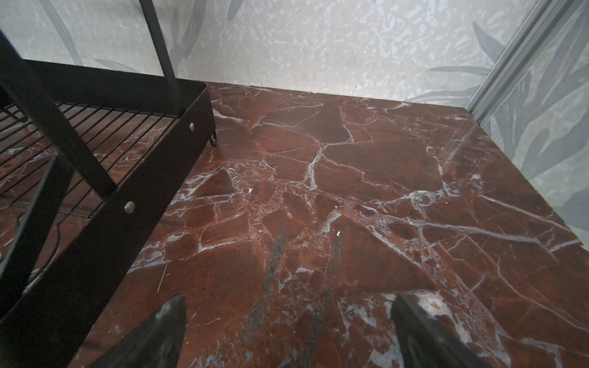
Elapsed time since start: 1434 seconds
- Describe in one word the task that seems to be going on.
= Unclear
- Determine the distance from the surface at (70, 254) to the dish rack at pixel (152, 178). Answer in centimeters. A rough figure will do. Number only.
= 7
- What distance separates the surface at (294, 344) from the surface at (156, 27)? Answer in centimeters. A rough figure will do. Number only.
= 24
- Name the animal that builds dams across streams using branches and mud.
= The beaver
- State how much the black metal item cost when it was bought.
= Can't tell from the photo
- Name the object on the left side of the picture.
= A black metal rack
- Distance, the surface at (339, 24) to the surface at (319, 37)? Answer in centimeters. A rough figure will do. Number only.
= 4
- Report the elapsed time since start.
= The elapsed time since start is 1434 seconds.
